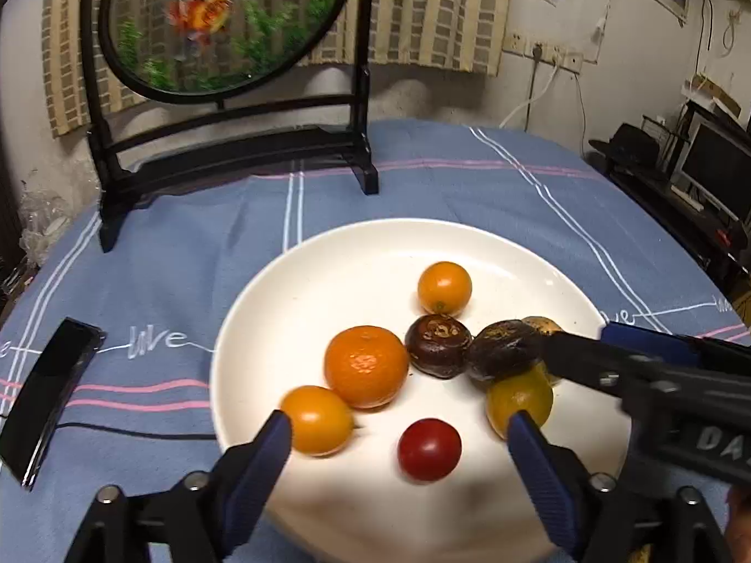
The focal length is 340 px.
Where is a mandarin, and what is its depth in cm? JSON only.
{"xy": [366, 360], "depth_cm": 16.8}
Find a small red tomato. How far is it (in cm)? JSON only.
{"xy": [430, 445], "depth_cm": 15.0}
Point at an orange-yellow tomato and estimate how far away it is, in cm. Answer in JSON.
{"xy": [320, 417], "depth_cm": 15.2}
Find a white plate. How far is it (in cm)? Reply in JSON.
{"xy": [469, 527], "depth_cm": 14.6}
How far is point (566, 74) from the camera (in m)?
0.86
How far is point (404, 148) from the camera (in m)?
0.45
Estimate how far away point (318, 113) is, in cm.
86.9
